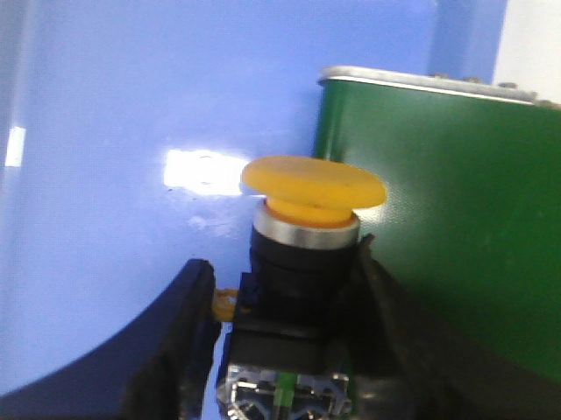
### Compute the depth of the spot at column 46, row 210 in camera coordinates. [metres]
0.230 m

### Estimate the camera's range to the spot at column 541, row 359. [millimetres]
158 mm

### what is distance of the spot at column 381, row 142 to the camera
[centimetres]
15.7 cm

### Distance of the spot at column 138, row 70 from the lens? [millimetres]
227 mm

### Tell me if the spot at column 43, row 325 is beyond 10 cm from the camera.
yes

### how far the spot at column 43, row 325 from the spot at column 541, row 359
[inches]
9.2 in

